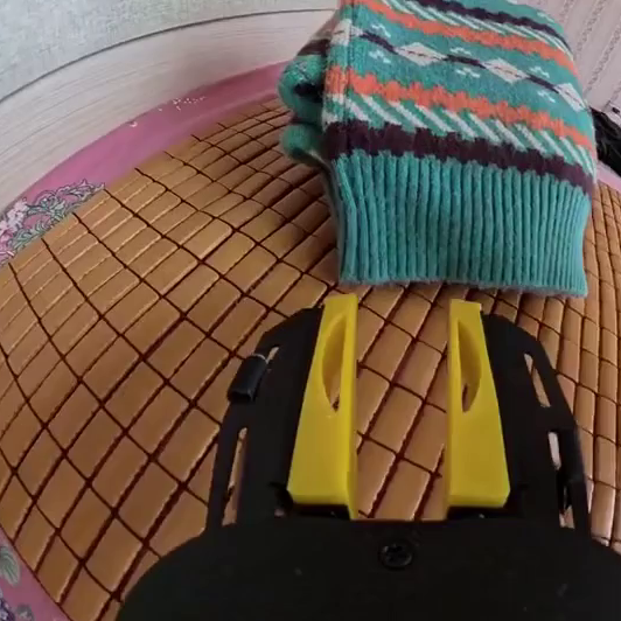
Operator: Say the depth of point (562, 351).
Robot: 21.2 cm
Operator: Say the depth of point (551, 243).
Robot: 19.2 cm
Operator: Say the depth of point (510, 221).
Robot: 19.2 cm
Operator: Say the depth of point (405, 313).
Robot: 22.7 cm
Operator: Say the depth of point (433, 293).
Robot: 23.9 cm
Operator: Say the depth of point (385, 220).
Robot: 21.1 cm
